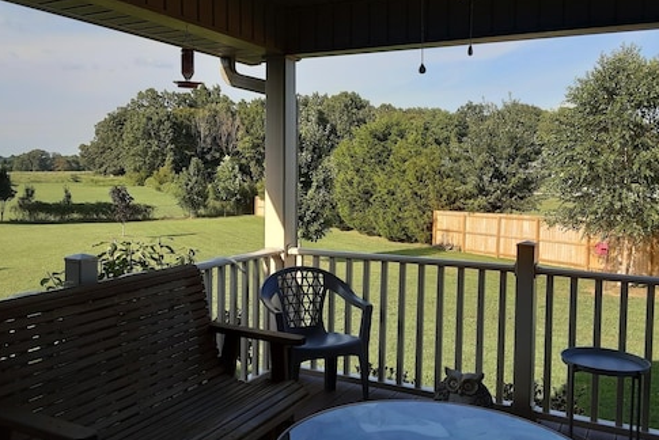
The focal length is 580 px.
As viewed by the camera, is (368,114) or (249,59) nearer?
(249,59)

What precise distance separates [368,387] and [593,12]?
2.82m

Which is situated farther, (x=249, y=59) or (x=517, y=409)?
(x=249, y=59)

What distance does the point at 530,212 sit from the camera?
7.90m

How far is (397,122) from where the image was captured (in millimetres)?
8479

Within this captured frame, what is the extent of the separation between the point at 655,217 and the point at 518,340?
4375 mm

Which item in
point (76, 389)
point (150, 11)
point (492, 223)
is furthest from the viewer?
point (492, 223)

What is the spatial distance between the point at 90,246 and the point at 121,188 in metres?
0.65

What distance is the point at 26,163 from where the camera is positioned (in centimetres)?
445

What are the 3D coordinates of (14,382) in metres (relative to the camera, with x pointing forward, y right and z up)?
(2.16, -1.15, -0.59)

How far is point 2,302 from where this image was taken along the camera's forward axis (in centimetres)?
219

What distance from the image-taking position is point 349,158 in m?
8.48

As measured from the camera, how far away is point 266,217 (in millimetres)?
4570

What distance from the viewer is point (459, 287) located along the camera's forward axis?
3786 millimetres

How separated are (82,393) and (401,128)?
6.74 m

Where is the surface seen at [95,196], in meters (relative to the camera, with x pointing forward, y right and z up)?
(5.20, -2.09, 0.21)

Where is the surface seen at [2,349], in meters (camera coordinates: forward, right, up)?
(2.13, -1.19, -0.47)

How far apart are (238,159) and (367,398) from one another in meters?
4.07

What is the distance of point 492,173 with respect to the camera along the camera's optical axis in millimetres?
8094

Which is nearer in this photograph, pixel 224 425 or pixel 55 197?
pixel 224 425

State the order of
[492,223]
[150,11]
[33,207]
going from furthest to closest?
[492,223] → [33,207] → [150,11]

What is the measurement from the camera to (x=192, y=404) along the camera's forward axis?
104 inches

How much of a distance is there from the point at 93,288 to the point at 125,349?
1.01ft
